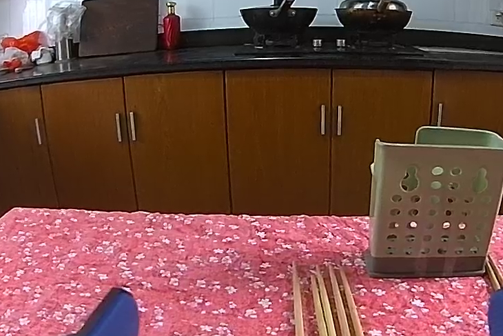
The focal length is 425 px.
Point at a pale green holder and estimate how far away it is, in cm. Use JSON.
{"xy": [438, 205], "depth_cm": 37.9}
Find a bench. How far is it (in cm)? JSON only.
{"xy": [180, 277], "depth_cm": 39.7}
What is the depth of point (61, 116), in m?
1.370
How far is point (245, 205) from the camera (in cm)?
155.2
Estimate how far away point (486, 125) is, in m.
1.518
